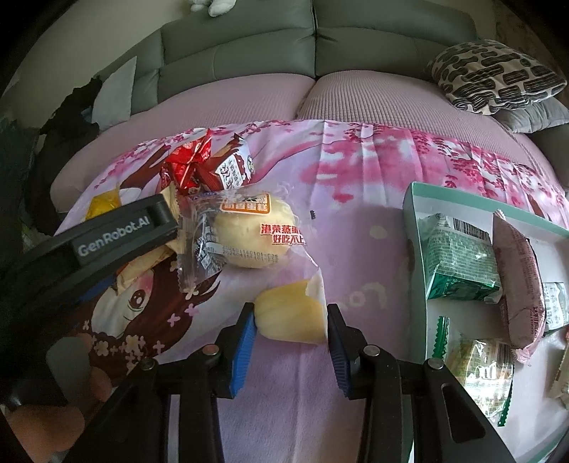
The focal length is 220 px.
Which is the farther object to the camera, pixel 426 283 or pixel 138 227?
pixel 426 283

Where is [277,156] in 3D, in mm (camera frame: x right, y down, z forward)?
(-12, -107, 231)

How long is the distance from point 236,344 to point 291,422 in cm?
6.4

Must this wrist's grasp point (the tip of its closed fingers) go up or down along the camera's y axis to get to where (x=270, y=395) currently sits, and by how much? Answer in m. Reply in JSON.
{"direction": "down", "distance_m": 0.046}

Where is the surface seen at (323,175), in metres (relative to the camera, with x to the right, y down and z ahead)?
(0.034, -0.074, 0.202)

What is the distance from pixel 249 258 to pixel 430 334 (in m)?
0.126

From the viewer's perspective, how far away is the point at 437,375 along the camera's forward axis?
5.6 cm

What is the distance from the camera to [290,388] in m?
0.108

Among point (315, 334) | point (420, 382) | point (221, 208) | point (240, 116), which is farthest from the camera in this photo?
point (240, 116)

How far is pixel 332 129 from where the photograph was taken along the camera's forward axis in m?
0.265

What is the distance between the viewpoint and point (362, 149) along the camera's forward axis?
225 millimetres

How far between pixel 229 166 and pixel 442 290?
190mm

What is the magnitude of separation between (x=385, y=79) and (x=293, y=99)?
0.941 feet

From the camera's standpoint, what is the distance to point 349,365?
0.230ft

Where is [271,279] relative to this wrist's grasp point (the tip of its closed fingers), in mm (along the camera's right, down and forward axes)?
(-13, -18, 20)

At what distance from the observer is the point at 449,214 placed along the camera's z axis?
0.146 m

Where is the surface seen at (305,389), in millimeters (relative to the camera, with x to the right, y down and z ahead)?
(10, 78, 106)

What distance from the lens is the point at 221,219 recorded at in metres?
0.126

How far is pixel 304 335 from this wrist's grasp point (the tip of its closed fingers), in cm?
2.7

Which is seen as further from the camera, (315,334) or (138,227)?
(315,334)

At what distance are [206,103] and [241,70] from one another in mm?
373

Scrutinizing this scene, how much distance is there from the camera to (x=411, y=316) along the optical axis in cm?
12.0

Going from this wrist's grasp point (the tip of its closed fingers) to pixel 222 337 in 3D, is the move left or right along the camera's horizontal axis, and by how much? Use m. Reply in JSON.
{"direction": "left", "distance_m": 0.030}

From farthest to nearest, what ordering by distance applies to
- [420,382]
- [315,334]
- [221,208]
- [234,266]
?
1. [234,266]
2. [221,208]
3. [315,334]
4. [420,382]

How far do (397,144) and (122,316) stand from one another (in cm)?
34.9

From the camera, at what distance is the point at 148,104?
0.771 m

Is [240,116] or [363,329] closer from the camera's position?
[363,329]
